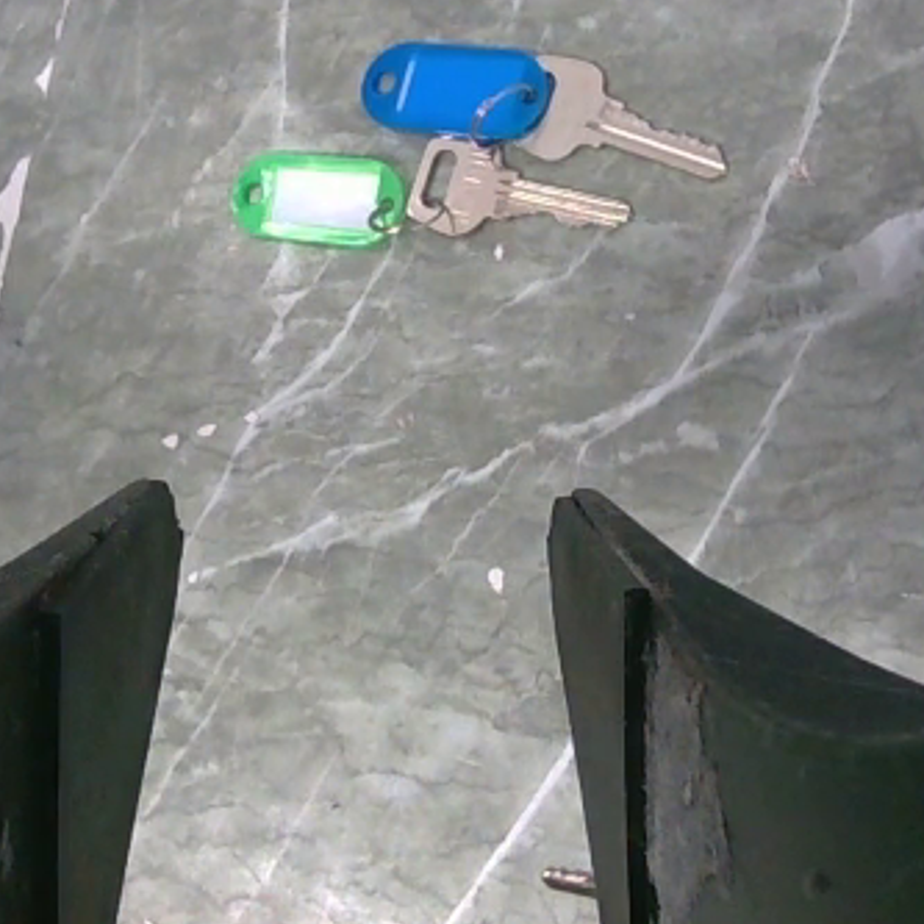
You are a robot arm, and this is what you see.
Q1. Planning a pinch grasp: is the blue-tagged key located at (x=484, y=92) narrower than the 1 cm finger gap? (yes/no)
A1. no

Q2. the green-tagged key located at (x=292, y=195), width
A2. I'd estimate 2.3 cm.

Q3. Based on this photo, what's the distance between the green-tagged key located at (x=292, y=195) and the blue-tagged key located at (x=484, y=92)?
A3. It's about 5.5 cm.

